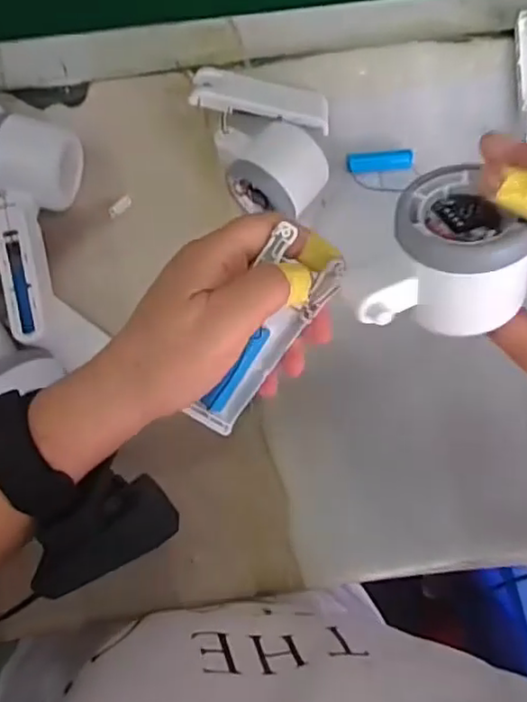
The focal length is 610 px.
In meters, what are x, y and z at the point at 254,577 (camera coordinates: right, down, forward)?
(-0.006, 0.161, 0.426)

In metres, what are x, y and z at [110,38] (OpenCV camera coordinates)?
(-0.119, -0.242, 0.487)

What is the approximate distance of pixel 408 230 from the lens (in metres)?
0.261

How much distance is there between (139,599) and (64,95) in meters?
0.379

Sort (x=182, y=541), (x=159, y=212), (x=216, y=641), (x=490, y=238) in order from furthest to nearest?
(x=159, y=212)
(x=182, y=541)
(x=216, y=641)
(x=490, y=238)

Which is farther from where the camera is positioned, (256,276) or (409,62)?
(409,62)

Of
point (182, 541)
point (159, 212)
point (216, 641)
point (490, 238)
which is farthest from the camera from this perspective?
point (159, 212)

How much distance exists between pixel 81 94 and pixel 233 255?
0.932ft

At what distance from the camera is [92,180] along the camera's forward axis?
1.519ft

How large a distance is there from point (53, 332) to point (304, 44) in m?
0.305

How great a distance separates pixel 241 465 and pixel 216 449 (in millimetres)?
22

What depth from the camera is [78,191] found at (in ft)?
1.504

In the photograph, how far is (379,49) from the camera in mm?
496

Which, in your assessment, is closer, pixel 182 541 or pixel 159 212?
pixel 182 541

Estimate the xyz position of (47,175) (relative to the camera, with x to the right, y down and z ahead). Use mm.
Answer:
(-154, -124, 439)

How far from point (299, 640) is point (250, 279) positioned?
18.4cm

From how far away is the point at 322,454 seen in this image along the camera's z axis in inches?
17.29

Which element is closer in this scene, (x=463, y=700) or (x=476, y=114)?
(x=463, y=700)

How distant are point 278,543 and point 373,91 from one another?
0.351 metres

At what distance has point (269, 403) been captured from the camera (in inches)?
17.28

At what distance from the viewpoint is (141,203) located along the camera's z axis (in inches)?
18.45

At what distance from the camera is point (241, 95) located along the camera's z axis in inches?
18.04

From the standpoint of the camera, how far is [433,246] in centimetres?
25.6
